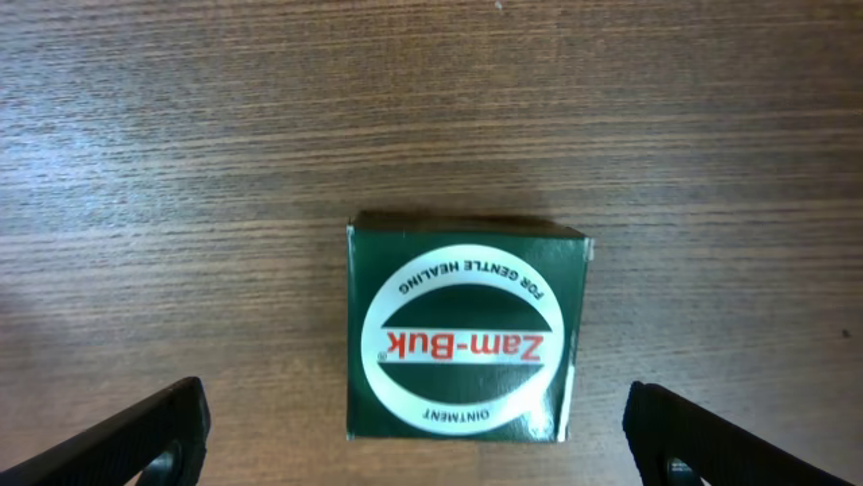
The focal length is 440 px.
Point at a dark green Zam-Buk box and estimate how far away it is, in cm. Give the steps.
Position in the image: (465, 292)
Endpoints: (348, 325), (577, 329)
Apparent size = √((577 − 348)² + (329 − 325)²) = 229 px
True size ≈ 6.4 cm
Distance from the camera = focal length × true size ÷ apparent size = 440 × 6.4 ÷ 229 = 12.3 cm
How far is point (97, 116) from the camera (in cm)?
12.8
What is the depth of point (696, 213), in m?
0.144
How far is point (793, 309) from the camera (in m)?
0.153
